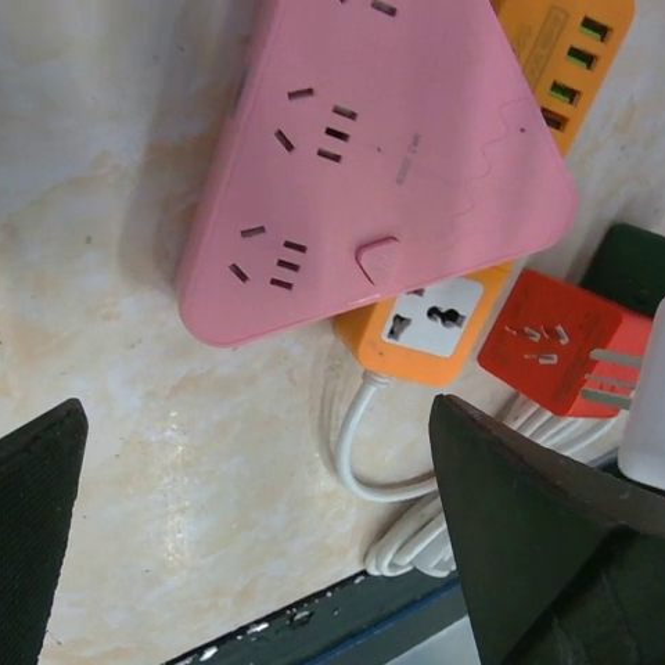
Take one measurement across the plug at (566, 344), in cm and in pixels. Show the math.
Actual size ≈ 6.1 cm
Edge pixels: (539, 404), (591, 293)
Size in pixels = √((591 - 539)² + (404 - 293)²) = 123 px
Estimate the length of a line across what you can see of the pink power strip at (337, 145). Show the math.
Actual size ≈ 10.2 cm
Edge pixels: (205, 187), (526, 87)
Size in pixels = √((526 - 205)² + (187 - 87)²) = 336 px
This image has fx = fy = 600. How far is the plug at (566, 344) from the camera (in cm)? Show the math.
Depth = focal length × actual size / size in pixels = 600 × 6.1 / 123 = 29.8 cm
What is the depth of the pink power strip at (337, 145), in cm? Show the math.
Depth = focal length × actual size / size in pixels = 600 × 10.2 / 336 = 18.2 cm
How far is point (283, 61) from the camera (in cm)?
16.7
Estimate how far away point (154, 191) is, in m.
0.196
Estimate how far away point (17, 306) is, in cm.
19.0
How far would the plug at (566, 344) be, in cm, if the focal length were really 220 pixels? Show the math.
Depth = focal length × actual size / size in pixels = 220 × 6.1 / 123 = 10.9 cm
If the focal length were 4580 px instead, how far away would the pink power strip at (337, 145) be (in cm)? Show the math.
Depth = focal length × actual size / size in pixels = 4580 × 10.2 / 336 = 139.0 cm
